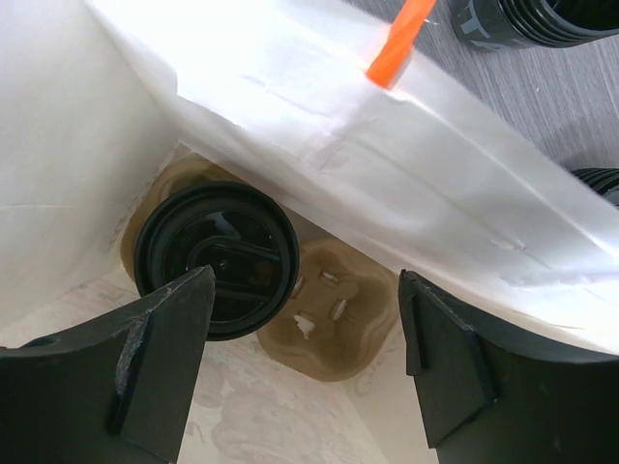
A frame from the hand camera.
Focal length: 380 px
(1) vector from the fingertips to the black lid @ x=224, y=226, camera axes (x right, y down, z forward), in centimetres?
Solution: (-4.3, -2.1, 5.2)
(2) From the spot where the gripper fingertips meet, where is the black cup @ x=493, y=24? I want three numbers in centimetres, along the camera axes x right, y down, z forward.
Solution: (11.5, -14.4, 8.0)
